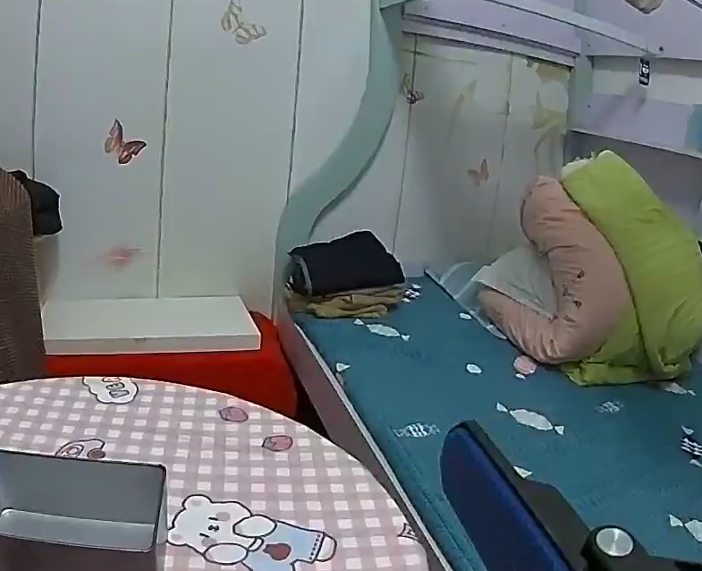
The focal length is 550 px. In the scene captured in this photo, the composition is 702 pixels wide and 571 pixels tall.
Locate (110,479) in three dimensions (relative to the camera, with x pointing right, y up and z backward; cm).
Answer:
(-17.6, -15.0, -37.3)

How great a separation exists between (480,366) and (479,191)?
0.78 metres

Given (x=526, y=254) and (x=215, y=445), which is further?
(x=526, y=254)

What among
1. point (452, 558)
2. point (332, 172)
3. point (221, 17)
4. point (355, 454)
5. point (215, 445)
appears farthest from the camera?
point (332, 172)

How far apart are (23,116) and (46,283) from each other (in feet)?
1.72

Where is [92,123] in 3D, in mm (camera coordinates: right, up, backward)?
(-732, 474, -1424)

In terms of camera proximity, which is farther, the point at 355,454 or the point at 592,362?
the point at 592,362

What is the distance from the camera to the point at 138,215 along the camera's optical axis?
1.56 meters

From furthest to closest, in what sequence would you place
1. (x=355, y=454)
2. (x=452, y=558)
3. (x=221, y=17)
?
(x=221, y=17)
(x=355, y=454)
(x=452, y=558)

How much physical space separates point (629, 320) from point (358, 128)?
0.99m

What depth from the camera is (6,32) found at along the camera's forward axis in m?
1.23

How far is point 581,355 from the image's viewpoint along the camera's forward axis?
1369 millimetres

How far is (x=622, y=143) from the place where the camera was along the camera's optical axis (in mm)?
1746

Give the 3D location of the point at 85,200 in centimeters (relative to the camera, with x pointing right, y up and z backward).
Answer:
(-77.9, 25.4, -148.9)

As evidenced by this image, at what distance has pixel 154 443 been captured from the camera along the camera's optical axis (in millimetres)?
503

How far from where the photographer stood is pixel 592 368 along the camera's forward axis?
1.36 meters

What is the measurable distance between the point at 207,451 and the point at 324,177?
1.31m

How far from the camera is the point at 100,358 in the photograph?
1.34 meters

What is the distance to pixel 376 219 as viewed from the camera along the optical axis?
6.048 ft

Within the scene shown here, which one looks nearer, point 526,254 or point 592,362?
point 592,362

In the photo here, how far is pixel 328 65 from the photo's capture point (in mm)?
1626

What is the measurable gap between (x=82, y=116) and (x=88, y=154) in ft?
0.38

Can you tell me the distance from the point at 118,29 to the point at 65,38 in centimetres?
15.8
